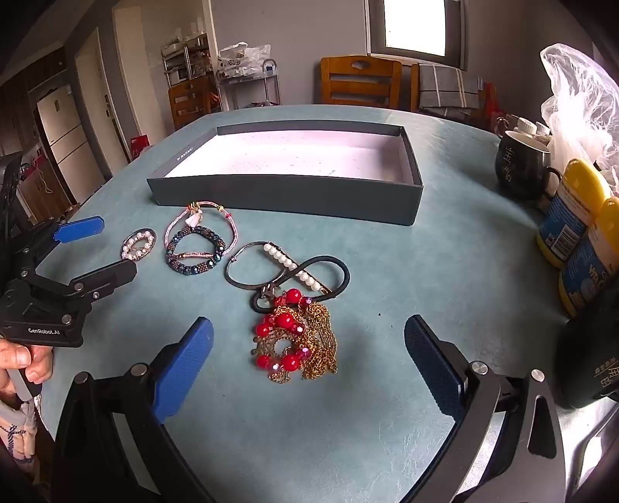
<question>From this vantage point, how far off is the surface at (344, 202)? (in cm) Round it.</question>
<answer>Roughly 20 cm from the viewpoint.</answer>
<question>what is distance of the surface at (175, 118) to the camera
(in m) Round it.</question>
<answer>Estimated at 1.42 m.</answer>
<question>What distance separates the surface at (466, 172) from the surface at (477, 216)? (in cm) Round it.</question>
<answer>They're about 11 cm apart.</answer>
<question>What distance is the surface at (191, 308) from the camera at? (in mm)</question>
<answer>About 155 mm.</answer>
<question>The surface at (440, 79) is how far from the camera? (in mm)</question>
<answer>Approximately 723 mm.</answer>
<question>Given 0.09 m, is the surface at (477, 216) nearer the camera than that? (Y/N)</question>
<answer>N.</answer>
